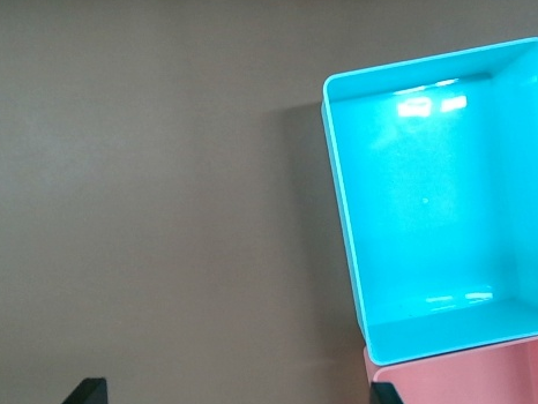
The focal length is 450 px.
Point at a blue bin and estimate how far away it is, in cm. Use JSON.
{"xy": [445, 151], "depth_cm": 57.3}
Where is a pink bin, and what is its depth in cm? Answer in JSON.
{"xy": [512, 399], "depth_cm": 60.5}
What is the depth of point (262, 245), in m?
0.582
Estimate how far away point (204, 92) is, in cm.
56.0
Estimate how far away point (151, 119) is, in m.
0.563
